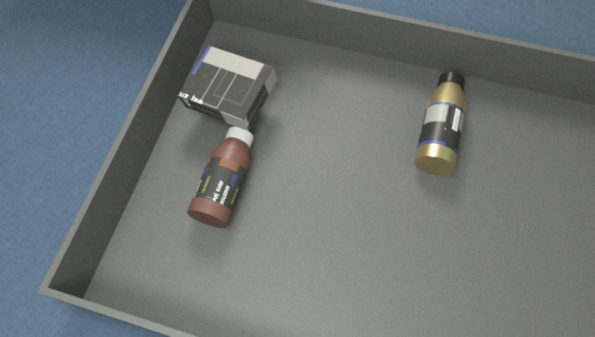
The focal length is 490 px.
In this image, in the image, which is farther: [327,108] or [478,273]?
[327,108]

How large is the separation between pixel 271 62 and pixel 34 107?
303mm

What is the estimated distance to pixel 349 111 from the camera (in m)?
0.594

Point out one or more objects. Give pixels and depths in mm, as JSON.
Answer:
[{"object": "box", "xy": [228, 88], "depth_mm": 536}, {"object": "bottle", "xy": [442, 126], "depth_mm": 532}]

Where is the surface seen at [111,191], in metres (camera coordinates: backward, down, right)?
(-0.511, 0.024, -0.194)

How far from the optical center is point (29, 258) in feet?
1.746

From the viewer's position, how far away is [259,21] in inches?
24.97

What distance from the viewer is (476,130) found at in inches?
22.77

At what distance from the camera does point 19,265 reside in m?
0.529

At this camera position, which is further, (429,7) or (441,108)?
(429,7)

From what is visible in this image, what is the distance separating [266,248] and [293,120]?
0.160m

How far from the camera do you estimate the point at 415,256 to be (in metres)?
0.518

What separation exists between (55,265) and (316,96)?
1.116 ft

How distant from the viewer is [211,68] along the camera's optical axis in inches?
21.63

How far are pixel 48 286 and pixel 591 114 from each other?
617mm

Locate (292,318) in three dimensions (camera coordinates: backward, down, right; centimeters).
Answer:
(-49.5, 15.2, -0.5)

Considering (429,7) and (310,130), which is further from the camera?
(429,7)

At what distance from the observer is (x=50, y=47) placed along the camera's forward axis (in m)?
0.652
